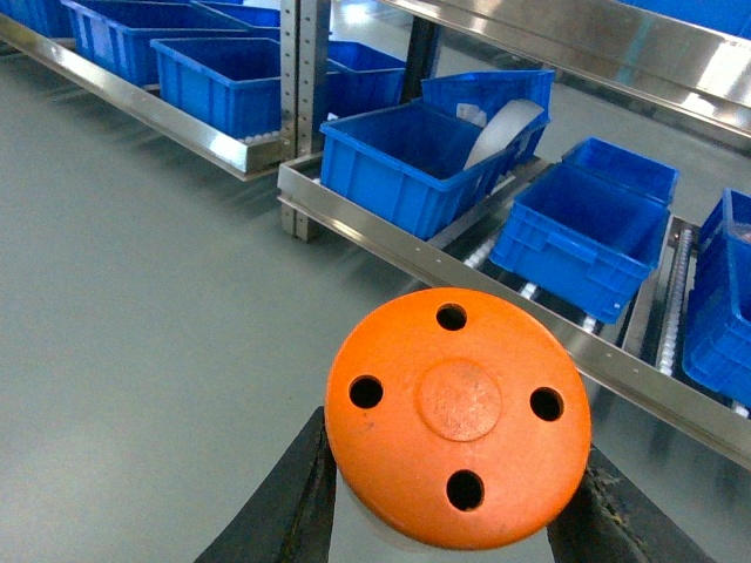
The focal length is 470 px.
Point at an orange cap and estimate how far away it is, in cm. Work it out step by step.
Position in the image: (457, 418)
Edges: (326, 419), (588, 419)
Apparent size = 588 - 326 = 262 px
Physical size: about 4.1 cm
Depth = focal length * physical size / apparent size = 470 * 4.1 / 262 = 7.4 cm
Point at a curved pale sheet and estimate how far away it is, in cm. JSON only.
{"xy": [502, 128], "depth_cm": 132.2}
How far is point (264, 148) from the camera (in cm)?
132.6
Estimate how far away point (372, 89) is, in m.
1.694
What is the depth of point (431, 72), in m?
1.709
